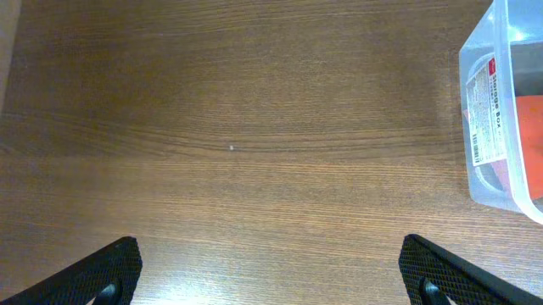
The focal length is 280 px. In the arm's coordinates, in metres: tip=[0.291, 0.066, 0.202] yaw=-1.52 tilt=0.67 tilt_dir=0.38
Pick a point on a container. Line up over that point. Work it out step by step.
Container: at (502, 49)
Where the gripper would land: (317, 217)
Error right in the image ≈ 0.141 m
Error up in the image ≈ 0.125 m
Image right, in the arm's axes = (cos(yaw), sin(yaw)) = (cos(-1.52), sin(-1.52)) = (0.051, -0.999)
Image up, in the arm's axes = (-sin(yaw), cos(yaw)) = (0.999, 0.051)
Move = error right × image right + error up × image up = 0.141 × (0.051, -0.999) + 0.125 × (0.999, 0.051) = (0.132, -0.134) m
Goal = tip + move = (0.291, 0.066) + (0.132, -0.134) = (0.423, -0.068) m
Distance to move = √(0.132² + (-0.134)²) = 0.188 m
Lined up already (within 0.02 m)? 0.188 ≥ 0.02, so no
